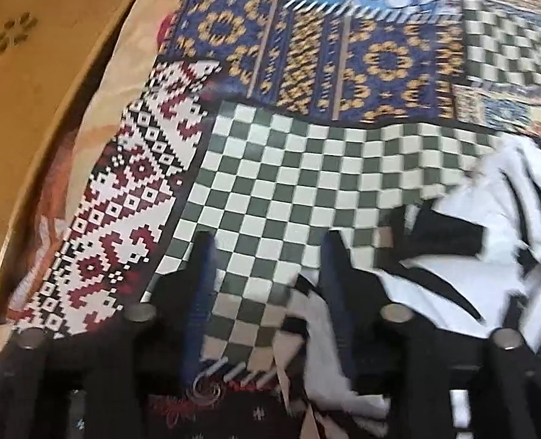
- Compute the norm of the vector from point (287, 410) to point (269, 75). (in mm) Roughly is fine.
- Around 246 millimeters
- Estimate the distance between the camera and point (293, 419). (in mm) Roughly is fine.
- Around 176 millimeters
- How far is point (512, 13) from where the picture was taken? (in mm) Roughly is fine.
- Around 282 millimeters
- I want to know how far point (512, 13) is from point (467, 45). (in mm) Roughly is fine.
- Around 88 millimeters
- Looking at this photo, what's the depth of point (269, 75)? (in mm) Roughly is fine.
- Around 291 millimeters
- How far does point (287, 410) lie from the point of view of this shot? (in mm) Roughly is fine.
- Around 178 millimeters
